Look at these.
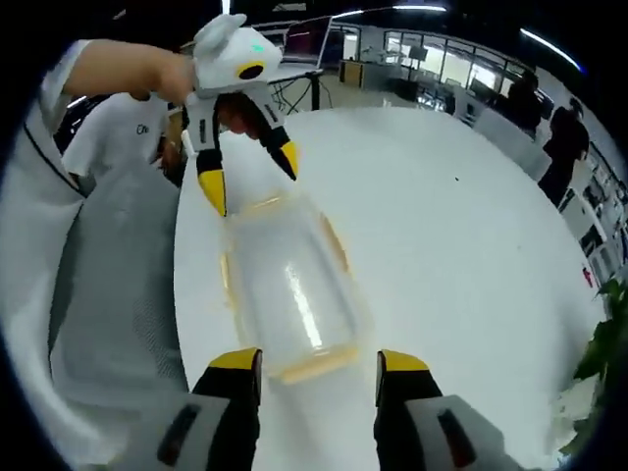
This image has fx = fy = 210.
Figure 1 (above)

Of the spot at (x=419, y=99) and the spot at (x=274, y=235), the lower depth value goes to the spot at (x=274, y=235).
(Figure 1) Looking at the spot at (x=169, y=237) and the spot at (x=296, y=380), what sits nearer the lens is the spot at (x=296, y=380).
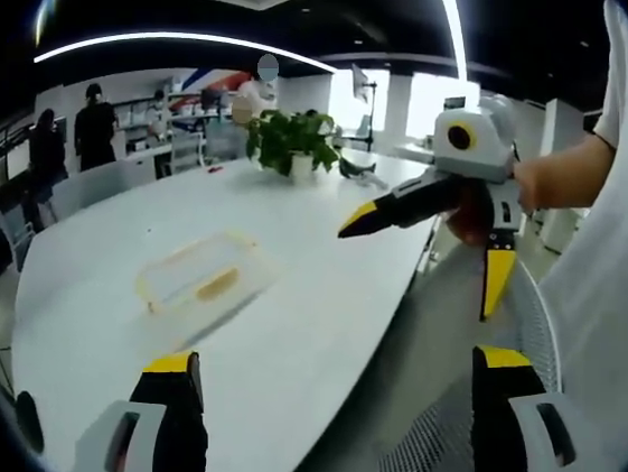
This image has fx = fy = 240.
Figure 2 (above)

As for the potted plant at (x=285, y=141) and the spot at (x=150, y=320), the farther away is the potted plant at (x=285, y=141).
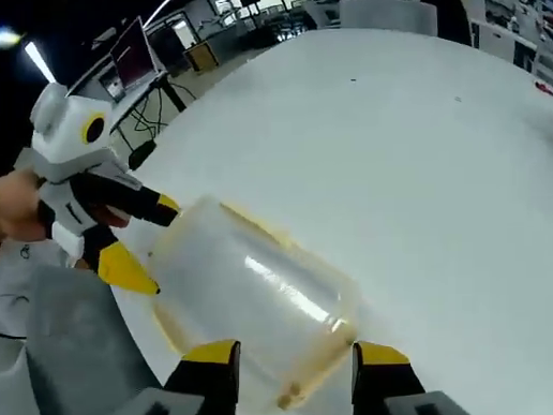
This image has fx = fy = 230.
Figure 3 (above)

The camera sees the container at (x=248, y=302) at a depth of 21.1 cm.
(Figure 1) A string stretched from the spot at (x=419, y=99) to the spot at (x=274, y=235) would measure 521.7 cm.
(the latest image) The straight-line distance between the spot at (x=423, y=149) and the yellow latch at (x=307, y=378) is 29.2 cm.
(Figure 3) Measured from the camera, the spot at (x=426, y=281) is 16.1 cm away.
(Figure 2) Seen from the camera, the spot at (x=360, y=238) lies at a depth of 53.7 cm.
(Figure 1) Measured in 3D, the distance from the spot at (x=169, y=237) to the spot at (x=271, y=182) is 22.2 cm.
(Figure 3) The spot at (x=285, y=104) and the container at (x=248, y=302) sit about 35.9 cm from each other.
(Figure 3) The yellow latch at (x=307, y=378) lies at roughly 15.1 cm from the camera.
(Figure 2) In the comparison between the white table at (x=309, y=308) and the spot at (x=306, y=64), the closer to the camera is the white table at (x=309, y=308).
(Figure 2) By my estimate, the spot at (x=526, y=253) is 198.5 cm from the camera.
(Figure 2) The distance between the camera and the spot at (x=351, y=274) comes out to 41.2 cm.
